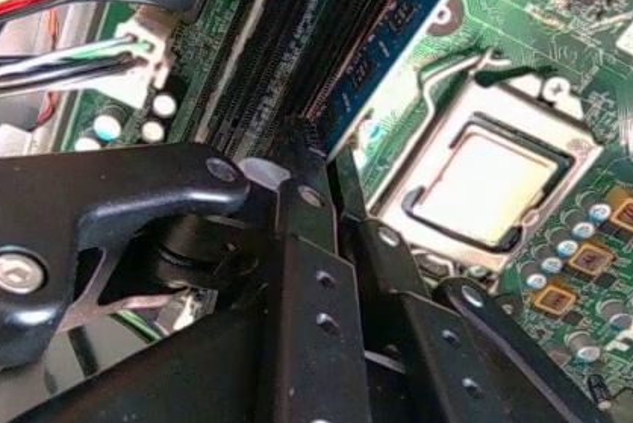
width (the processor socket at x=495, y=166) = 5.5 centimetres
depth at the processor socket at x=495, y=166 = 17.3 centimetres
